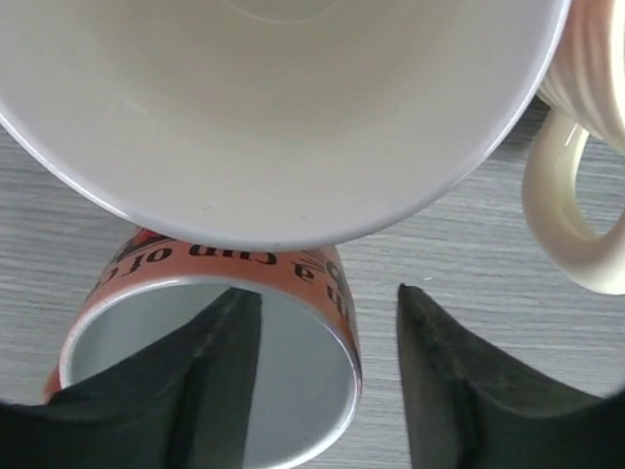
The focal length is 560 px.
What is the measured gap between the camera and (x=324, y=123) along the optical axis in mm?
112

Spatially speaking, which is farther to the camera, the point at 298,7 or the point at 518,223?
the point at 518,223

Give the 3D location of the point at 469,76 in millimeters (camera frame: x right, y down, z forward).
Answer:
(25, -25, 88)

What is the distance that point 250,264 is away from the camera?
118mm

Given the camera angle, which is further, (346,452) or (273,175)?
(346,452)

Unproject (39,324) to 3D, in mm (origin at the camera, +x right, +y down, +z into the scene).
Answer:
(-113, 37, 235)

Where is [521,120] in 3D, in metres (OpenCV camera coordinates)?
(0.072, -0.039, 0.187)

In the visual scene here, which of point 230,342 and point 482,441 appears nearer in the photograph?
point 482,441

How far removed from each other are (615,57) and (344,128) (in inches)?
1.94

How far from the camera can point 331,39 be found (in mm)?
168

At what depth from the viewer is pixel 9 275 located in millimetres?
221

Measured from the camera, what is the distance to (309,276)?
0.409 ft

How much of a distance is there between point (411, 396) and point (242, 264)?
47 millimetres

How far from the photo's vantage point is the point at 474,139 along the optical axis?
8.0 centimetres

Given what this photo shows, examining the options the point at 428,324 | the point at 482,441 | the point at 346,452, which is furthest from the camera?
the point at 346,452

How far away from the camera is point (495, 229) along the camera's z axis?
8.32 inches

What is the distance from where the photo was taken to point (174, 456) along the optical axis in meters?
0.07

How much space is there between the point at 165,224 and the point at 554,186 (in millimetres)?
127

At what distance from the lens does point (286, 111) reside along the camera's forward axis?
11.7 cm

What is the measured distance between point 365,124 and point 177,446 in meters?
0.07

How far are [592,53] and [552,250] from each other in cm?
7.3

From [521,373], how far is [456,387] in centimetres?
1.3

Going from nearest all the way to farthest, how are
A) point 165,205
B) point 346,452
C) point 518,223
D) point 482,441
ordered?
point 482,441
point 165,205
point 518,223
point 346,452
